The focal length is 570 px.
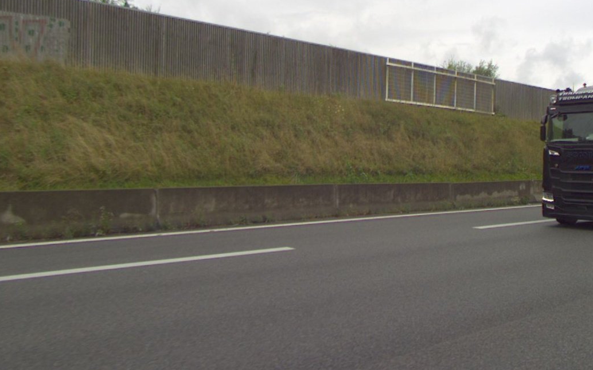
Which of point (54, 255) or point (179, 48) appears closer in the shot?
point (54, 255)

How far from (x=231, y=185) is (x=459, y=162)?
12877mm

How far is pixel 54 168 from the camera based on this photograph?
1540cm

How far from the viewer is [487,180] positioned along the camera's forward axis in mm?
22760

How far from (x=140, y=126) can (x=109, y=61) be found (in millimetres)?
4971

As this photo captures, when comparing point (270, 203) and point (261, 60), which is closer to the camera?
point (270, 203)

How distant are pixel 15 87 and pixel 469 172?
19.1 meters

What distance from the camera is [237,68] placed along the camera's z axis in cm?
2546

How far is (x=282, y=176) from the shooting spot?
19.9 m

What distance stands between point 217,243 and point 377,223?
5.49 metres

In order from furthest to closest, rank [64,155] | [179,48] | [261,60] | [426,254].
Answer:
[261,60]
[179,48]
[64,155]
[426,254]

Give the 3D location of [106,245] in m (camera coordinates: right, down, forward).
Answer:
(-3.52, 1.09, 10.88)

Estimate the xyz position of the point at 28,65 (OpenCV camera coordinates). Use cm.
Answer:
(-869, -376, 1899)

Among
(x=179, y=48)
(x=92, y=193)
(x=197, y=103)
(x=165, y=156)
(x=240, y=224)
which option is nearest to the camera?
(x=92, y=193)

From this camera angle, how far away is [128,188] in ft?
53.1

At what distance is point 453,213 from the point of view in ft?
60.6

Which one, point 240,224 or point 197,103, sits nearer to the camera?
point 240,224

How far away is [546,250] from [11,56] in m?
18.3

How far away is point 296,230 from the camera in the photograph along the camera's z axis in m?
13.4

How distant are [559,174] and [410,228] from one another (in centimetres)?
459

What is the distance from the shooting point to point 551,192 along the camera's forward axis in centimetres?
1507

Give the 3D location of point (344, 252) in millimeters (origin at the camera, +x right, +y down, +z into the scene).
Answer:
(867, 1144, 10086)

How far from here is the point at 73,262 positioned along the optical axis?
8.99 m
